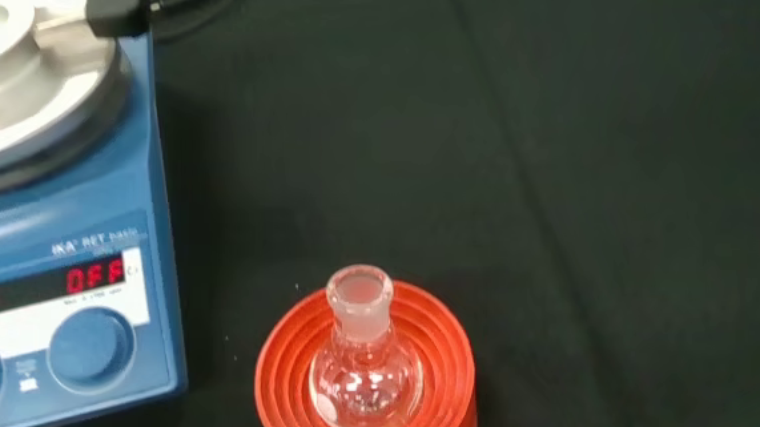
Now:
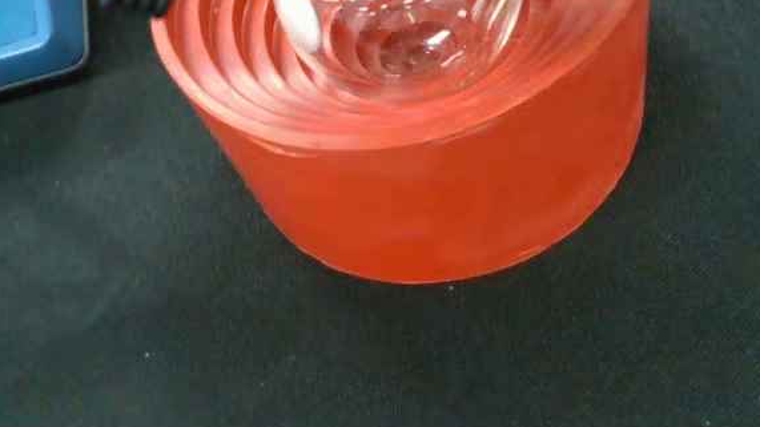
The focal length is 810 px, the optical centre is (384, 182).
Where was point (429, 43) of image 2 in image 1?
[380, 406]
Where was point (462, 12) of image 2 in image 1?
[396, 397]
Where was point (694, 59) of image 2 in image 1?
[501, 399]
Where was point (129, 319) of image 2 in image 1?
out of view
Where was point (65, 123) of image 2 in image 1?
[174, 423]
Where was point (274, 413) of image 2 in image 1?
out of view
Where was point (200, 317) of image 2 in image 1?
out of view
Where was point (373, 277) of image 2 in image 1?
out of view
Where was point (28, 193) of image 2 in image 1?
out of view
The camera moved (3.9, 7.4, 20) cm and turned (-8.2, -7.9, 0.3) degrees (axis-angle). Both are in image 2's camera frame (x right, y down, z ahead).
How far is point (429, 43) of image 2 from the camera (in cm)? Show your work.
Match in image 1: (380, 406)
Lens distortion: small
With the camera's turn undone = (380, 406) rotated by (8.2, 7.9, -0.3) degrees = (492, 286)
Disparity in y = 286 - 43 = 243 px
Pixels from centre = 286 - 182 = 104 px
Depth = (focal length × move down - pixels from centre × move ahead) / disparity = (810 × 7.4 - 104 × 20) / 243 = (5994 - 2080) / 243 = 3914 / 243 = 16.1 cm
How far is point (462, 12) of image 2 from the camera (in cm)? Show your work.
Match in image 1: (396, 397)
Lens distortion: small
With the camera's turn undone = (396, 397) rotated by (8.2, 7.9, -0.3) degrees = (508, 278)
Disparity in y = 278 - 12 = 266 px
Pixels from centre = 278 - 182 = 96 px
Depth = (focal length × move down - pixels from centre × move ahead) / disparity = (810 × 7.4 - 96 × 20) / 266 = (5994 - 1920) / 266 = 4074 / 266 = 15.3 cm
